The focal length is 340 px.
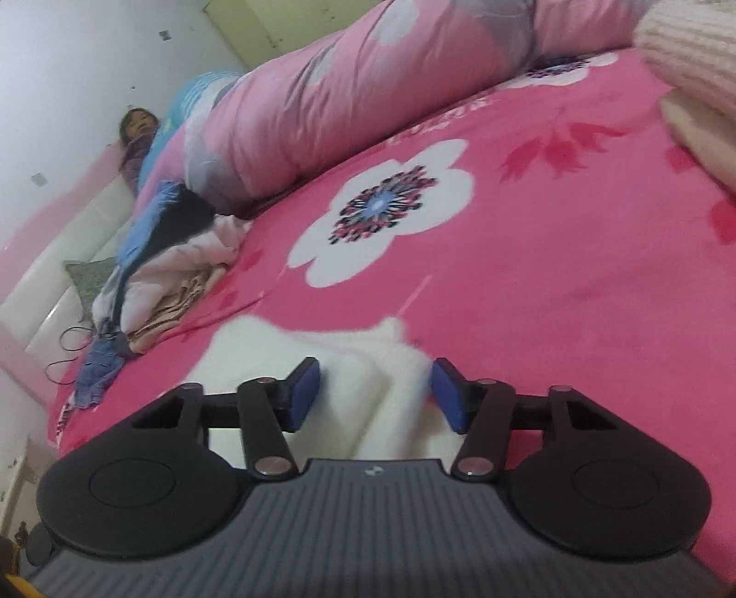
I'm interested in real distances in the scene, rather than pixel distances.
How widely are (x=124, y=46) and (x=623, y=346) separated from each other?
91.12 inches

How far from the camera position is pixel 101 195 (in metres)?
1.10

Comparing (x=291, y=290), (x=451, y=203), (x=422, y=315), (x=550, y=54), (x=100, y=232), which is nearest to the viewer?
(x=422, y=315)

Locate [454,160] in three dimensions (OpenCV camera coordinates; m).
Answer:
(0.091, -0.145, 0.369)

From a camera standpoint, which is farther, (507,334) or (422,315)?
(422,315)

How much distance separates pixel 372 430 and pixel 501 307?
0.391 ft

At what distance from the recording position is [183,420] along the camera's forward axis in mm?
68

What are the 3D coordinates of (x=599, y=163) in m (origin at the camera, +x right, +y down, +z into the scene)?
(0.191, -0.105, 0.234)

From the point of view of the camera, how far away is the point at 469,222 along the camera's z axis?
27.6 centimetres

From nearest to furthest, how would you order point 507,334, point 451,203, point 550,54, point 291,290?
point 507,334 < point 451,203 < point 291,290 < point 550,54

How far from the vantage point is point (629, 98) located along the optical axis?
268 mm

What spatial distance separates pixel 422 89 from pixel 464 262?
367 millimetres

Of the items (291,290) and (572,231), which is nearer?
(572,231)

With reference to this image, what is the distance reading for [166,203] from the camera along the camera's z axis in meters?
0.60

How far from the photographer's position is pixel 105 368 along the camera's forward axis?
1.730ft

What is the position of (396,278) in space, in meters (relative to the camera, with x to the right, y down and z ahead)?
(0.018, -0.007, 0.276)

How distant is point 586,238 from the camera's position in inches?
7.64

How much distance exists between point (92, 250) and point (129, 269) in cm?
92.6

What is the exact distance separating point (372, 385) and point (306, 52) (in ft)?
2.08

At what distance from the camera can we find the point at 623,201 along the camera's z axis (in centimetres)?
19.4

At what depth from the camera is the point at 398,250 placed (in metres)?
0.30

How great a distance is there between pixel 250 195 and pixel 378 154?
0.917 feet

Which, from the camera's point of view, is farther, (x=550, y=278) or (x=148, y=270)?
(x=148, y=270)
